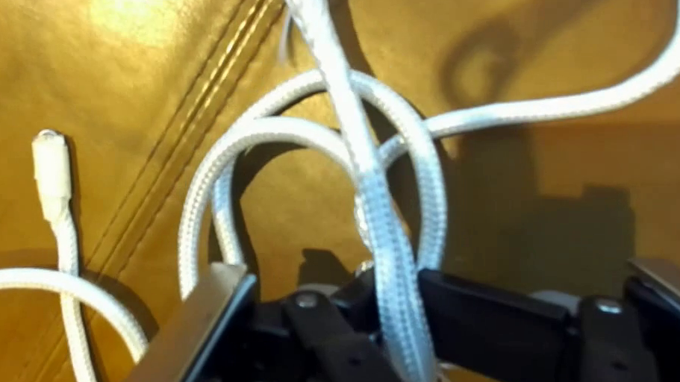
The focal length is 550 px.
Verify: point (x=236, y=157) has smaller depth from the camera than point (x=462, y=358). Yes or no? no
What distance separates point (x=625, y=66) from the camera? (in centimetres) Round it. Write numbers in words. seventeen centimetres
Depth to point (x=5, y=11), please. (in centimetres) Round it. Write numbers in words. eighteen centimetres
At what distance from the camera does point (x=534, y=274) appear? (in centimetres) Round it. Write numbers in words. eighteen centimetres
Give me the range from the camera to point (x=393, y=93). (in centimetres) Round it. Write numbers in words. seventeen centimetres
